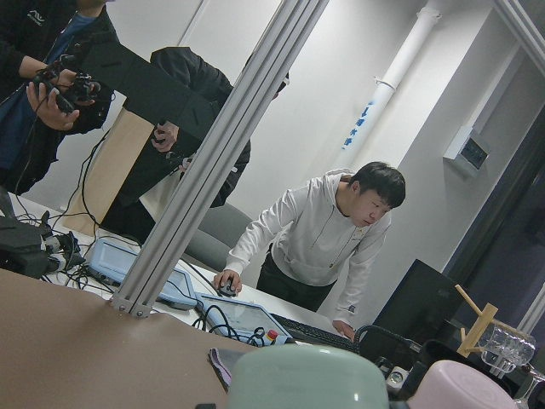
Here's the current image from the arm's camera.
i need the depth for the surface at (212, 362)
69.2 centimeters.

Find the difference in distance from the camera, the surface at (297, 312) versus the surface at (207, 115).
40.5 centimeters.

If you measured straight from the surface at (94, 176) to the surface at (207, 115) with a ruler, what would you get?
38.8 centimeters.

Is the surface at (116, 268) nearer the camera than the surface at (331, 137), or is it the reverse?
The surface at (116, 268).

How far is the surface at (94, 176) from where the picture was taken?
117.8 centimeters.

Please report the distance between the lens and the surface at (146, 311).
71.1 centimeters.

